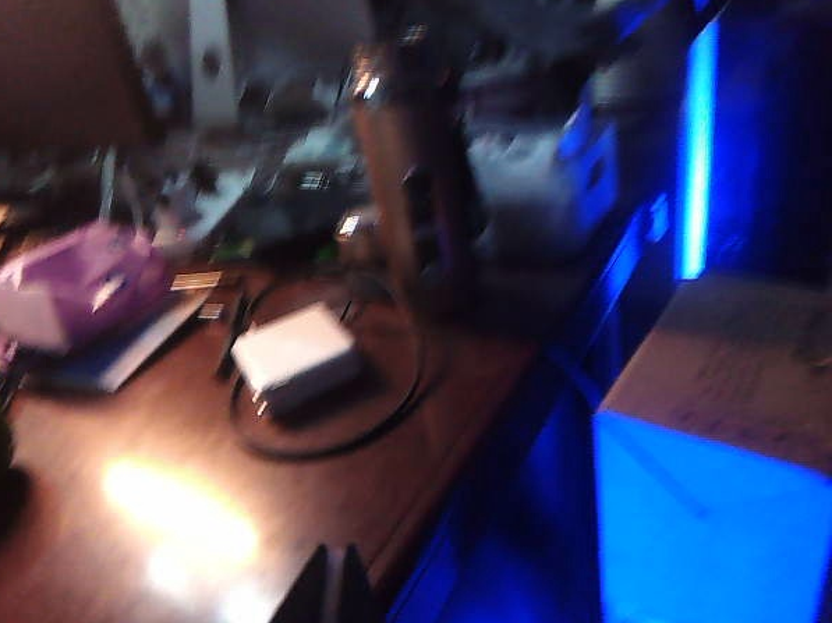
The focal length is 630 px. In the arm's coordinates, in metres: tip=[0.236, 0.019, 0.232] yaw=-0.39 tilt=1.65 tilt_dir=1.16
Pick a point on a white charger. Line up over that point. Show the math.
White charger: at (300, 354)
Where the gripper would land: below the picture
Offset right in the picture: about -0.099 m
Offset up in the picture: about 0.333 m
Picture right, in the arm's axes = (cos(yaw), sin(yaw)) = (cos(-0.39), sin(-0.39)) = (0.925, -0.380)
Picture up, in the arm's axes = (-sin(yaw), cos(yaw)) = (0.380, 0.925)
Move = offset right * picture right + offset up * picture up = -0.099 * (0.925, -0.380) + 0.333 * (0.380, 0.925) = (0.035, 0.346) m
Goal = tip + move = (0.236, 0.019) + (0.035, 0.346) = (0.271, 0.365) m
Length of the move = sqrt(0.035^2 + 0.346^2) = 0.348 m
Lined up to begin with (within 0.02 m)? 0.348 >= 0.02, so no
